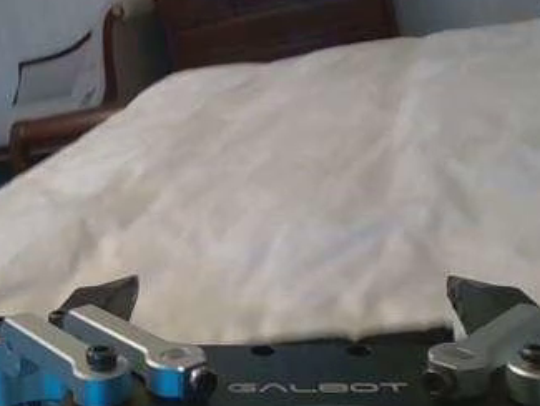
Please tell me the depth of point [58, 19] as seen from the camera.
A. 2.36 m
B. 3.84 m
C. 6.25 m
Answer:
B.
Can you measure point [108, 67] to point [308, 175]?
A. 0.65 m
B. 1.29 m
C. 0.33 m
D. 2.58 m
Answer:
D.
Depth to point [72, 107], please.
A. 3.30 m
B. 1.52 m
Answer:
A.
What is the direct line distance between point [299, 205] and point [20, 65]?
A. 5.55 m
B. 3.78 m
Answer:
B.
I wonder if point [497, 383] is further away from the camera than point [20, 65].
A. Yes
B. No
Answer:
B.
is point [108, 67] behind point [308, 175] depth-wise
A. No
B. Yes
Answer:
B.
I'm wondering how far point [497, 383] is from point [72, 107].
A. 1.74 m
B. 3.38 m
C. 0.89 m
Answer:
B.
